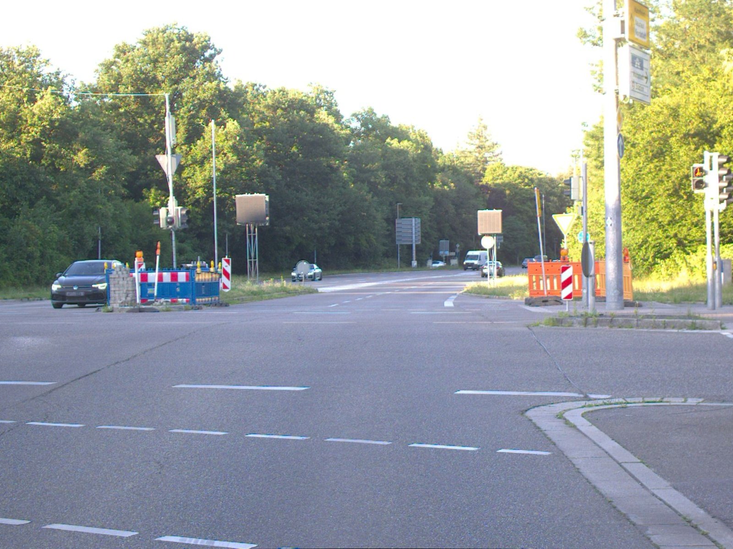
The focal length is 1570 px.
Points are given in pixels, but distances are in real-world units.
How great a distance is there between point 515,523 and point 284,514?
130cm

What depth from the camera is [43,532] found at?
326 inches

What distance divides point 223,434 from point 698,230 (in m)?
50.7

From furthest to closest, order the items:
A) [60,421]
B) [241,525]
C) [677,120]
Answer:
[677,120] > [60,421] > [241,525]

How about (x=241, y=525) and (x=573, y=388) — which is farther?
(x=573, y=388)

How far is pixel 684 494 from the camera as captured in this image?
947 cm

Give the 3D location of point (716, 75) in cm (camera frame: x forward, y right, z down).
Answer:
(6553, 1463, -829)

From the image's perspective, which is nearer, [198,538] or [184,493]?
[198,538]

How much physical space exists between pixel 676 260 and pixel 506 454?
171 ft

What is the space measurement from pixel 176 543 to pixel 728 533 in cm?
288

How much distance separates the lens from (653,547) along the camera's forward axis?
7864mm

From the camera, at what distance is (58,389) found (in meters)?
16.5

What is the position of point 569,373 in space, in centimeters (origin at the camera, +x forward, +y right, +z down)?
(1707, 221, 107)

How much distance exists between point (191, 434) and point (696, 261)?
50.8 m

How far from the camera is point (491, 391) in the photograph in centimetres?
1538

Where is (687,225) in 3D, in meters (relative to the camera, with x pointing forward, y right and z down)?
(62.21, 12.75, -1.92)

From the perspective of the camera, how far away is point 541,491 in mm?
9574

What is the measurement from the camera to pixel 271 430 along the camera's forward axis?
12686 millimetres

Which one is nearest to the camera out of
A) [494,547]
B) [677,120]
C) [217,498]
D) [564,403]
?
[494,547]

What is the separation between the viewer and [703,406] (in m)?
14.0

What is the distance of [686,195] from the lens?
204 feet

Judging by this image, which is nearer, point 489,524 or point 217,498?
point 489,524

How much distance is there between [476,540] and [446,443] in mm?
3727
